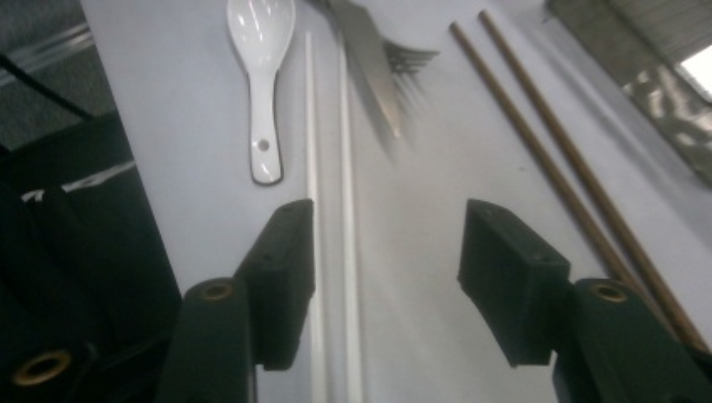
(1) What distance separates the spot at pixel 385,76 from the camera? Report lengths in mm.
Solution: The camera is 207 millimeters from the spot at pixel 385,76.
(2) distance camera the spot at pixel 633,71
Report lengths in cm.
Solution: The depth is 19.5 centimeters.
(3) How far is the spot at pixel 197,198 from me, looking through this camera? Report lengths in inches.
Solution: I'd estimate 8.0 inches.
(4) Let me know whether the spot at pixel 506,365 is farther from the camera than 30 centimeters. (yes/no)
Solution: No.
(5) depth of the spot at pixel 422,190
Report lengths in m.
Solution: Approximately 0.197 meters.
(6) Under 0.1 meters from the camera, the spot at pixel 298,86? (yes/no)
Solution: No.
